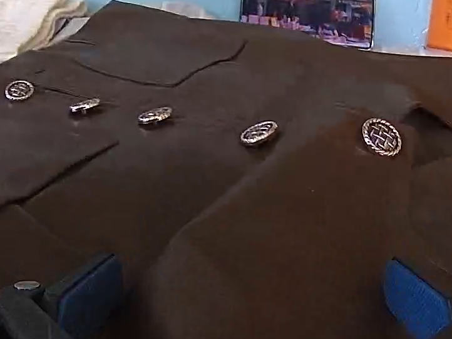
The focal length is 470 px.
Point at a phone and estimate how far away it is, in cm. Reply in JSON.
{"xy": [336, 15], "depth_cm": 52.6}
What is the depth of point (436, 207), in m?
0.199
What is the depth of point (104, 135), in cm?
23.9
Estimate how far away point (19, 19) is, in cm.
45.3
